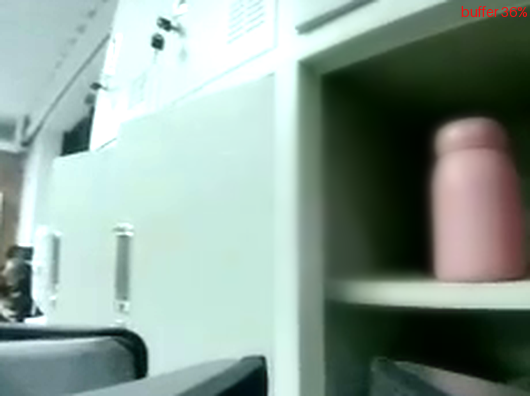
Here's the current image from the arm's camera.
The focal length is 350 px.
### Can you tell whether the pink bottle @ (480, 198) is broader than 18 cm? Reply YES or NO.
NO

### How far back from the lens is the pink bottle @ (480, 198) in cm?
26.1 cm

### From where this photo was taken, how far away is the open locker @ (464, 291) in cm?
25.3 cm

